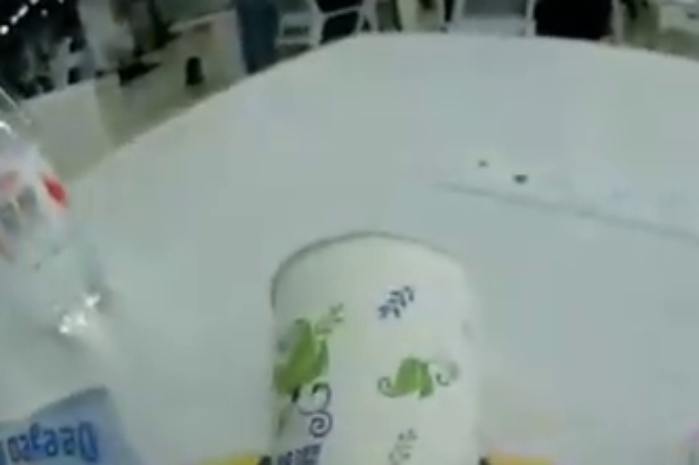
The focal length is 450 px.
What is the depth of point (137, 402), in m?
0.180
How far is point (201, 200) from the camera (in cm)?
33.4
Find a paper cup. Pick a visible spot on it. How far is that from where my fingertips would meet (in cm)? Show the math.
Where the fingertips would meet: pixel (410, 450), depth ~ 12.8 cm
Paper cup: pixel (371, 383), depth ~ 10.0 cm
Forward = object depth - fingertip depth = 10.0 - 12.8 = -2.8 cm
Right of the fingertips ~ -1.2 cm
Down from the fingertips ~ -2.9 cm
Total distance = sqrt(forward**2 + right**2 + down**2) = sqrt((-2.8)**2 + (-1.2)**2 + (-2.9)**2) = 4.2 cm
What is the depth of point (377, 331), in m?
0.108
